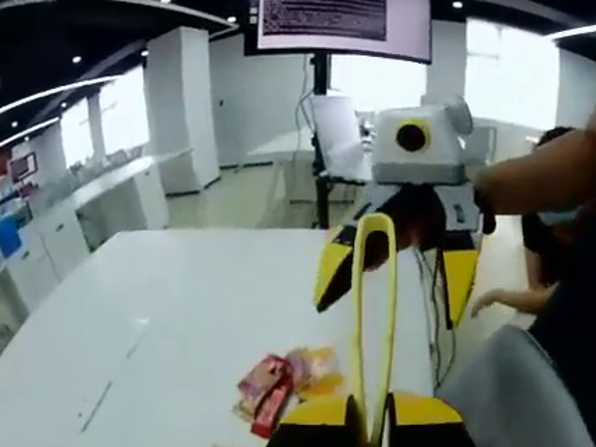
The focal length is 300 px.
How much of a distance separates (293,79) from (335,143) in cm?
397.8

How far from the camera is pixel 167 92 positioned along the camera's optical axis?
3.758 m

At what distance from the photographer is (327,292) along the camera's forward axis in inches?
7.10

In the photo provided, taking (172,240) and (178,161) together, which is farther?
(178,161)

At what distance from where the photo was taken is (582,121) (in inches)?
117.55

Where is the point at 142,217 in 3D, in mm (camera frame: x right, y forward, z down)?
(-1688, 2857, -126)

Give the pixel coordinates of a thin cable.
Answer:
(436,313)

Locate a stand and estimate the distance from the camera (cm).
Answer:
[321,75], 88.3 cm

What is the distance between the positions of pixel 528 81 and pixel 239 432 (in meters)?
5.287

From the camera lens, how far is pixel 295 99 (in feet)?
14.610

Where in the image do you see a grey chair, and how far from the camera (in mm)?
[521,403], 196 mm

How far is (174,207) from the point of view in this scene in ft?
12.493

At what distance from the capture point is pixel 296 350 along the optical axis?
0.441m

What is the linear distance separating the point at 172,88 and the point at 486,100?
4.640m

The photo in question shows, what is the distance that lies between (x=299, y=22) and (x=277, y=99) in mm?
4106

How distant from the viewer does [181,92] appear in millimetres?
3705

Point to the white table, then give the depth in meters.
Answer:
(146, 347), 0.511 meters

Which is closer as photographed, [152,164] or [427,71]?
[152,164]

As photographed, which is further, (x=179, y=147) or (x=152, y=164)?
(x=179, y=147)

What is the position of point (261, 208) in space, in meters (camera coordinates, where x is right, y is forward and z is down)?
(-0.401, 3.242, -0.165)

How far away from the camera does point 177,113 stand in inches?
151.01
